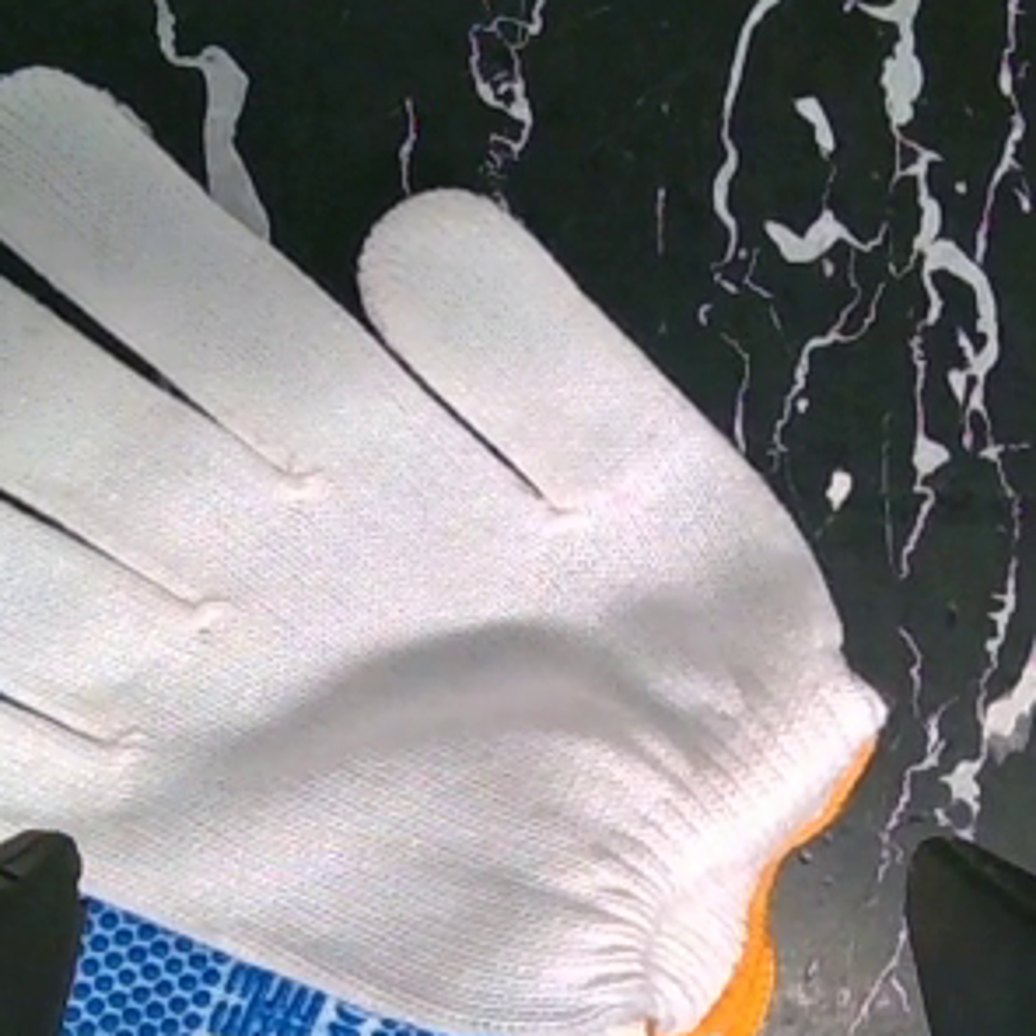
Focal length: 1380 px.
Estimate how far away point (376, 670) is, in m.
0.235
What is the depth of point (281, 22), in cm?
22.4
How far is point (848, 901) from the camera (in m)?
0.290
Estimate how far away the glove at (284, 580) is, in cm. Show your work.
Physical size: about 12.7 cm
Edge pixels: (153, 915), (437, 192)
Size in pixels = sqrt((437 - 153)^2 + (915 - 192)^2) = 777 px
Distance from the camera = focal length * physical size / size in pixels = 1380 * 12.7 / 777 = 22.6 cm
